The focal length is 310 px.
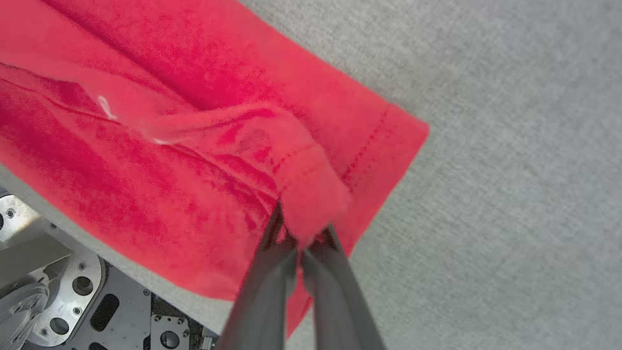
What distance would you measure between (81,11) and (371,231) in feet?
0.531

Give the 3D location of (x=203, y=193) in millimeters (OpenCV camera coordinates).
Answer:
(-49, 8, 140)

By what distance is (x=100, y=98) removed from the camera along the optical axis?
12.7 centimetres

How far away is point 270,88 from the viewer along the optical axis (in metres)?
0.134

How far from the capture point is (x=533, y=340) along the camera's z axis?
0.156 metres

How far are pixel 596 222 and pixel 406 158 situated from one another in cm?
9.5

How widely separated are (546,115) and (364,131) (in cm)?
7.9

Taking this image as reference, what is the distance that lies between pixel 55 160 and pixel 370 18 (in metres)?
0.155

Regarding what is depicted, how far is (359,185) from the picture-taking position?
0.140 m

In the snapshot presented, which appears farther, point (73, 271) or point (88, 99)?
point (73, 271)

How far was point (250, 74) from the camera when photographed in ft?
0.437

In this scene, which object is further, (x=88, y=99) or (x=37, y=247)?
(x=37, y=247)

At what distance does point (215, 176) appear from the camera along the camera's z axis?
139mm

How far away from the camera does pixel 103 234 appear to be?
142 mm

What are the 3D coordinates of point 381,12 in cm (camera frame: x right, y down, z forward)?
(2.9, -6.7, 13.2)

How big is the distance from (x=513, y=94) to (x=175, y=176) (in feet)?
0.498

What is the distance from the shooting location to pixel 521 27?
133 mm

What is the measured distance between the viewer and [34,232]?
0.340 metres

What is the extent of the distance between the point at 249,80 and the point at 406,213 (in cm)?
9.3

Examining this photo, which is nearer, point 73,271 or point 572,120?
point 572,120

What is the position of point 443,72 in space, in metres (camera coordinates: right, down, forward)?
(0.056, -0.043, 0.135)
